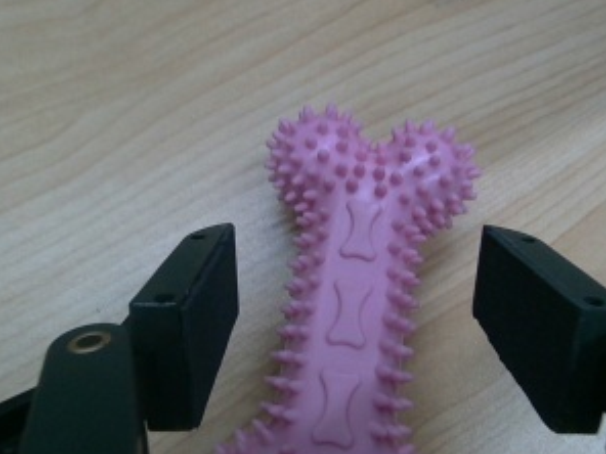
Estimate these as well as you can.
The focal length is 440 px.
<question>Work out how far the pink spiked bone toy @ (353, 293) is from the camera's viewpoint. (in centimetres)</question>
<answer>8.5</answer>
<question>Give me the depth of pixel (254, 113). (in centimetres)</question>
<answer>15.5</answer>
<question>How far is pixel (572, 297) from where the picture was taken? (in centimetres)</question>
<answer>6.8</answer>
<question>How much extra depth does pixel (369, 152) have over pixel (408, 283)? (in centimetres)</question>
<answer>2.8</answer>
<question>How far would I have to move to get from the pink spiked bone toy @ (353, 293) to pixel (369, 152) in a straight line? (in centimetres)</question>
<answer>4.6</answer>
